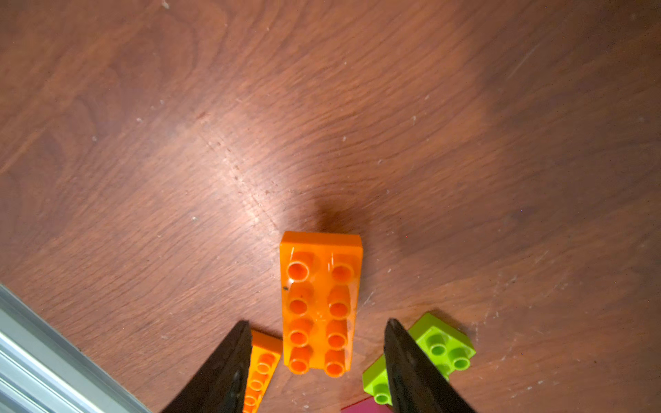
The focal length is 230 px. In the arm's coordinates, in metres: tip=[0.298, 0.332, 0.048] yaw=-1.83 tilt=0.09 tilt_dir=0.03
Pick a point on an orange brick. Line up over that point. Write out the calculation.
Orange brick: at (319, 286)
Spot straight below the gripper: (322, 329)
Error right in the picture: about -0.002 m
Error up in the picture: about 0.018 m
Picture right, in the arm's axes = (cos(yaw), sin(yaw)) = (cos(-1.83), sin(-1.83)) = (-0.256, -0.967)
Picture up, in the arm's axes = (-sin(yaw), cos(yaw)) = (0.967, -0.256)
Move = error right * picture right + error up * picture up = -0.002 * (-0.256, -0.967) + 0.018 * (0.967, -0.256) = (0.018, -0.003) m
New position = tip + move = (0.298, 0.332) + (0.018, -0.003) = (0.316, 0.329) m
Length of the move = sqrt(0.018^2 + (-0.003)^2) = 0.018 m
Lined up before the move (within 0.02 m)? 0.018 < 0.02, so yes
